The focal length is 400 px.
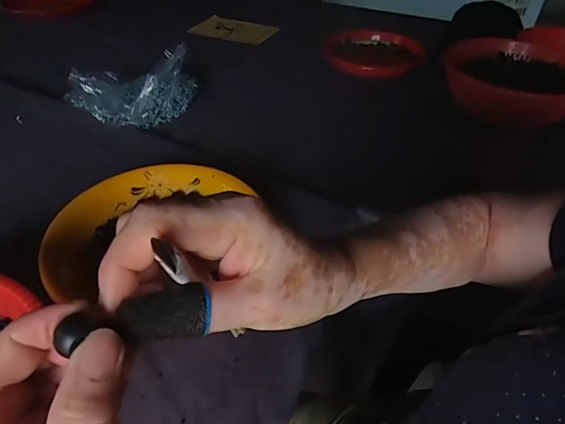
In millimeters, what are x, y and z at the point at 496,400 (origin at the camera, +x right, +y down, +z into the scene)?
(129, 113, 239)

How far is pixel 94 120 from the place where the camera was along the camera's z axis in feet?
2.108

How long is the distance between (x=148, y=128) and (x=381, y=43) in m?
0.657

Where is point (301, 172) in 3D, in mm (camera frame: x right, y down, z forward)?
(52, -106, 1072)

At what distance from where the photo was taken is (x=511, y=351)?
0.250 m

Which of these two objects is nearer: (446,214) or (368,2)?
(446,214)

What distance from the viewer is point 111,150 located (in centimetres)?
62.2

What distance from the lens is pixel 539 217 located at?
28.0 centimetres

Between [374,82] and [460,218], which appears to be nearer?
[460,218]

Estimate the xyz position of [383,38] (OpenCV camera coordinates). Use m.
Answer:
(0.255, -0.439, 1.005)

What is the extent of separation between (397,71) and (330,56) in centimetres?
14.8

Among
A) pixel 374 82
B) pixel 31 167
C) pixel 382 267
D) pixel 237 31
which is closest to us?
pixel 382 267

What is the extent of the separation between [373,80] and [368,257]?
0.717 meters

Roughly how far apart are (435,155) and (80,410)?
39.17 inches

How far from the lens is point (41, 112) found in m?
0.675

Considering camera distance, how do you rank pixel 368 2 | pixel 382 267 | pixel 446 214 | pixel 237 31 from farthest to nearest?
pixel 368 2
pixel 237 31
pixel 446 214
pixel 382 267

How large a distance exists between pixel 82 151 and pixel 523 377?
62.0 cm

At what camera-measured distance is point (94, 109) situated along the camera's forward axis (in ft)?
2.088

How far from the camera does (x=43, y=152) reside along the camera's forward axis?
58.3cm

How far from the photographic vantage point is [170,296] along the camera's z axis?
0.155 metres

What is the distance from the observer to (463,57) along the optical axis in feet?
2.514

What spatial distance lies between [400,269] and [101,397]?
18.6 cm

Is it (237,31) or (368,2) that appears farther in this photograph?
(368,2)
